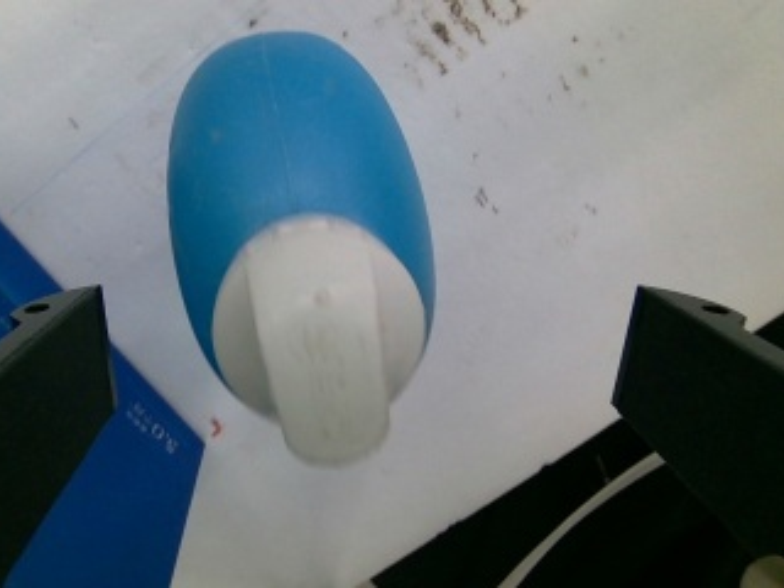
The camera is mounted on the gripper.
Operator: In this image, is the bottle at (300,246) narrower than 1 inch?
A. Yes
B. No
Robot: B. No
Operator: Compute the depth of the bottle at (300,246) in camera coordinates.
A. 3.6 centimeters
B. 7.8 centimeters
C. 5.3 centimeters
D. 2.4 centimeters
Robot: B. 7.8 centimeters
